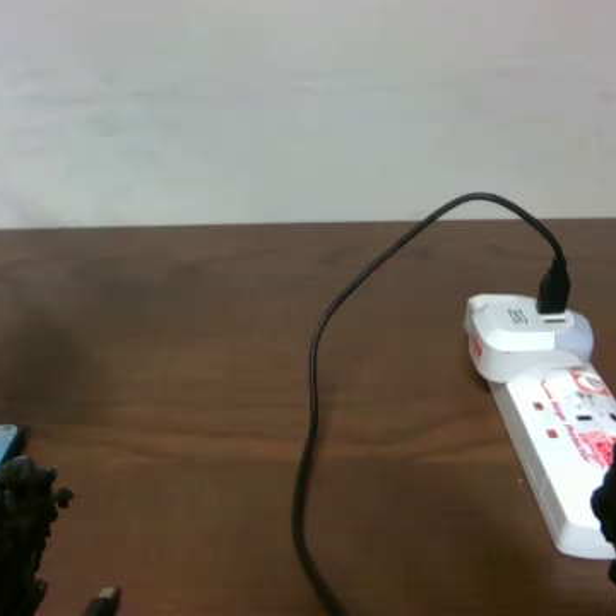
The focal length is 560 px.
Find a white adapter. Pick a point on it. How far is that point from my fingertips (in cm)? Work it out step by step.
Where the fingertips would meet: pixel (312, 509), depth ≈ 9.5 cm
White adapter: pixel (567, 421), depth ≈ 29.9 cm
Forward = object depth - fingertip depth = 29.9 - 9.5 = 20.4 cm
Right of the fingertips ≈ 13.8 cm
Down from the fingertips ≈ 2.8 cm
Straight-line distance = sqrt(forward^2 + right^2 + down^2) = sqrt(20.4^2 + 13.8^2 + 2.8^2) = 24.8 cm
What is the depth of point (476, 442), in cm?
32.8
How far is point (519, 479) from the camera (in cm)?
30.1
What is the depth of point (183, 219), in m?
0.614
